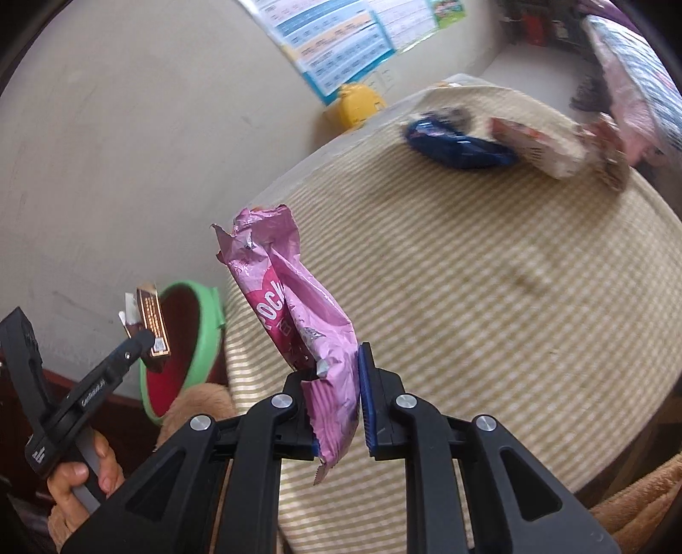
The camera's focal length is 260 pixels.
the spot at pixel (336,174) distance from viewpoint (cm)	35.0
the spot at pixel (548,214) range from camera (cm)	18.7
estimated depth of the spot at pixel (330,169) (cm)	36.2
